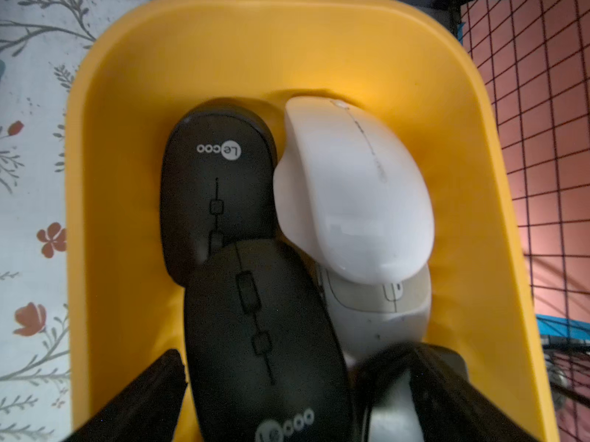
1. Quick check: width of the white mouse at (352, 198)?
7.1 centimetres.
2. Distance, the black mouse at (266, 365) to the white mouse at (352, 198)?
6.5 centimetres.
